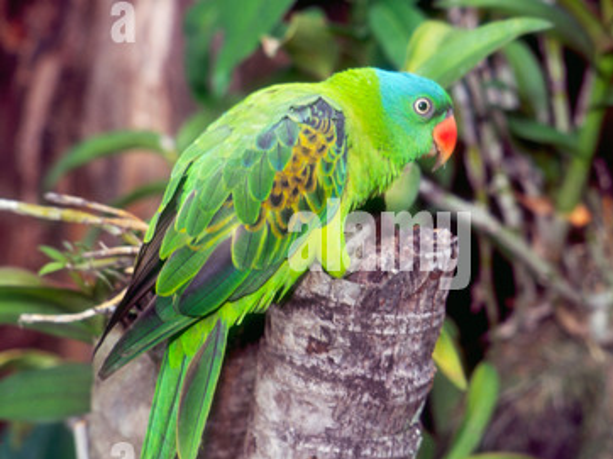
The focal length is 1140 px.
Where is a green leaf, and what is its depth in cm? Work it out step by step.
Position in the image: (461, 46)
Endpoints: (405, 63), (547, 22)
Apparent size = √((547 - 405)² + (63 - 22)²) = 148 px
Actual size ≈ 9.9 cm
Depth = focal length × actual size / apparent size = 1140 × 9.9 / 148 = 76.3 cm
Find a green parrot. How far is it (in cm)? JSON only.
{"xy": [259, 227], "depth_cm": 67.7}
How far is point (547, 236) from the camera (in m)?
0.959
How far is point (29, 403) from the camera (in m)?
0.788
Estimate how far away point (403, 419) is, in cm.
68.2
